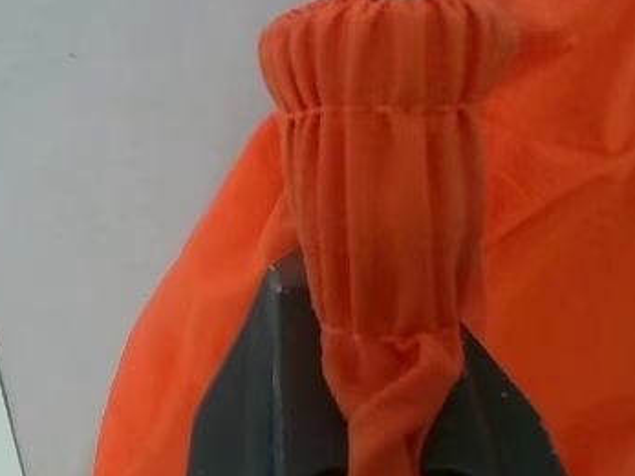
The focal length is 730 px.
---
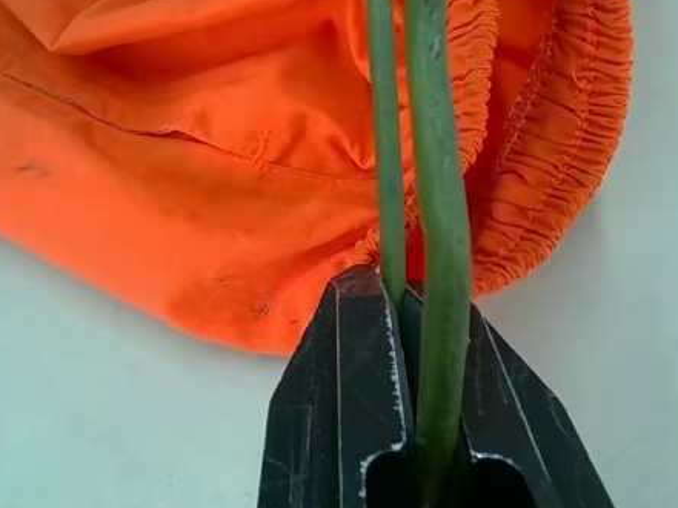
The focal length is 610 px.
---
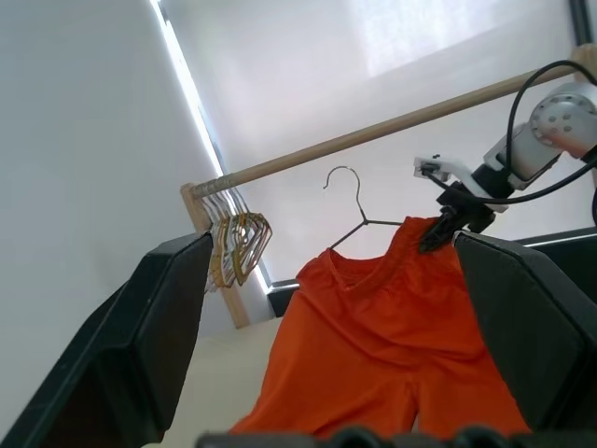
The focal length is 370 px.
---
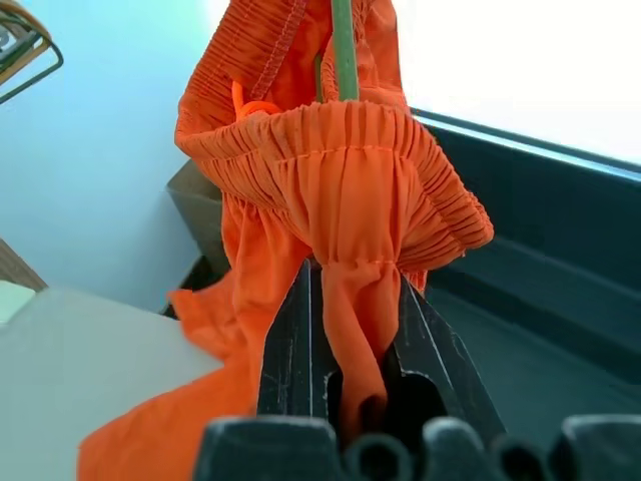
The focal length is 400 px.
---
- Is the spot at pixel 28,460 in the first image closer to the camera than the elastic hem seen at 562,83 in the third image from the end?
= no
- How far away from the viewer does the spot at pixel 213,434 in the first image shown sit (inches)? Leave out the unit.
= 2.5
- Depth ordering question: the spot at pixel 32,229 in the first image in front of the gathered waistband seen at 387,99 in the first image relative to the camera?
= no
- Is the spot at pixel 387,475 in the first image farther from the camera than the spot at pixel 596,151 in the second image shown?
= no
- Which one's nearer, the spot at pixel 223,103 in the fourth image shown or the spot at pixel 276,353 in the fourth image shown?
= spot at pixel 276,353 in the fourth image shown
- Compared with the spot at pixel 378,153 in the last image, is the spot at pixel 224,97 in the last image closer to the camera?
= no
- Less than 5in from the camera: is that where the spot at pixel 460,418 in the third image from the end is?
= yes
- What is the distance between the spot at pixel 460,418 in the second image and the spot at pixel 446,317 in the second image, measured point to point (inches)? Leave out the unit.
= 0.4
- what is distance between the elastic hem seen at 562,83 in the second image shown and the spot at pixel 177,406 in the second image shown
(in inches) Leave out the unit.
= 4.6
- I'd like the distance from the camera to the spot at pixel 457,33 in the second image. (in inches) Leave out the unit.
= 3.7
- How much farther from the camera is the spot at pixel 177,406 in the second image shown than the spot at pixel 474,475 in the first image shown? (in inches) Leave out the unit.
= 3.7
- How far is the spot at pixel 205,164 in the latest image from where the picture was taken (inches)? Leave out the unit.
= 4.6
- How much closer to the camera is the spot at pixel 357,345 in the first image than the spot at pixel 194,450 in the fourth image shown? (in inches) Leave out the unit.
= 7.9
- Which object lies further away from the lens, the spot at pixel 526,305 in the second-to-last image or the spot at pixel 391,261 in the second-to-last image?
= spot at pixel 391,261 in the second-to-last image
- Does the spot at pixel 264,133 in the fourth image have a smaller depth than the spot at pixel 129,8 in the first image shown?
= yes
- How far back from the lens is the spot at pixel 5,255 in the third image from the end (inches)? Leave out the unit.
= 6.7
